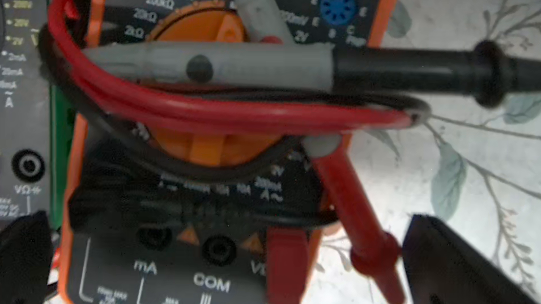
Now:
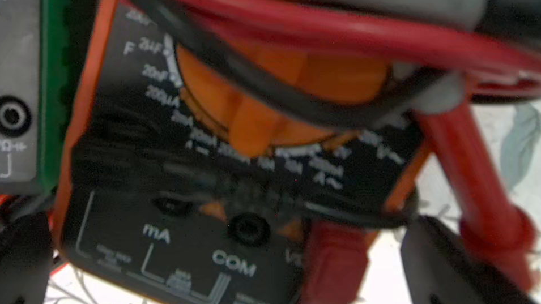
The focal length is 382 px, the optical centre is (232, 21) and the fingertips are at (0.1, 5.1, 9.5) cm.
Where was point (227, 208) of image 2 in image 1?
[197, 232]
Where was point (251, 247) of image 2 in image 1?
[224, 265]
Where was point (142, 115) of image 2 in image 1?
[122, 166]
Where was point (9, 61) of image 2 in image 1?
[26, 123]
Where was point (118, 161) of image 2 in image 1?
[105, 204]
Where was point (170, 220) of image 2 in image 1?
[154, 253]
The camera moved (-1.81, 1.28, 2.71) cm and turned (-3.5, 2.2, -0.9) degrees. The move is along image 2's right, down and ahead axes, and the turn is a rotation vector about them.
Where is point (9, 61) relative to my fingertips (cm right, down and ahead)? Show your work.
Match in image 1: (26, 123)
Lens distortion: small, but non-square pixels can throw off triangulation
Depth ≈ 9.8 cm
Right of the camera = (x - centre x) * depth / focal length = (9 - 232) * 9.8 / 382 = -5.7 cm
Down from the camera = (y - centre y) * depth / focal length = (61 - 21) * 9.8 / 382 = 1.0 cm
From the fingertips = (right, down, depth) - fingertips = (-5.7, 1.0, 9.8) - (0.1, 5.1, 9.5) = (-5.8, -4.1, 0.3) cm
Is that point where the fingertips would close? no
